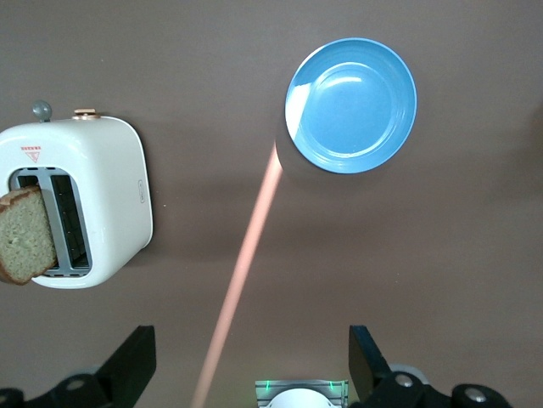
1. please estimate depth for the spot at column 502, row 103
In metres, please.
I'd estimate 0.511m.
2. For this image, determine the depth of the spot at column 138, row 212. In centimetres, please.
Roughly 51.6cm from the viewpoint.
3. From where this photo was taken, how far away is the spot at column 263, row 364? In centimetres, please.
67.6cm, roughly.
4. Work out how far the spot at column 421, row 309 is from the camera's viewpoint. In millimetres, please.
Its depth is about 626mm.
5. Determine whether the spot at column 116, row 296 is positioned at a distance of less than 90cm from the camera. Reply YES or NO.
YES.
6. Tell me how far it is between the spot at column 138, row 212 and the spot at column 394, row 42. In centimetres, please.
47.0cm or so.
